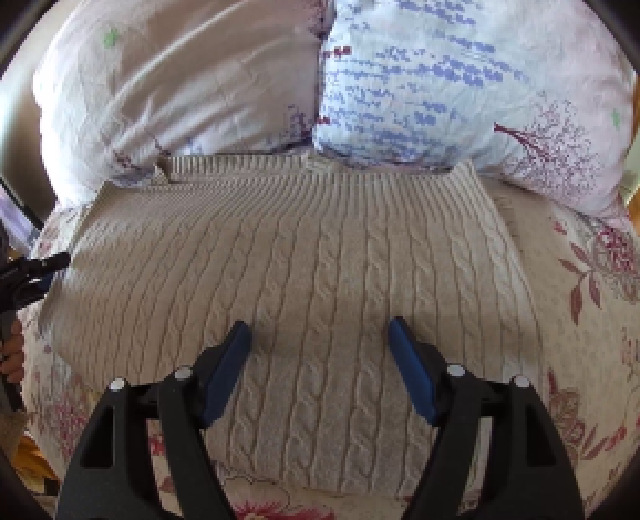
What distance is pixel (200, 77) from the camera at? 154mm
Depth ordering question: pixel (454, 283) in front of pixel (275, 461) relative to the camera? no
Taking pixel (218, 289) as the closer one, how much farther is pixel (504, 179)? 38mm
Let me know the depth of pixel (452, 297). 120mm
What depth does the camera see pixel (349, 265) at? 138mm
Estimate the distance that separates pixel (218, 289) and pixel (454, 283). 136mm
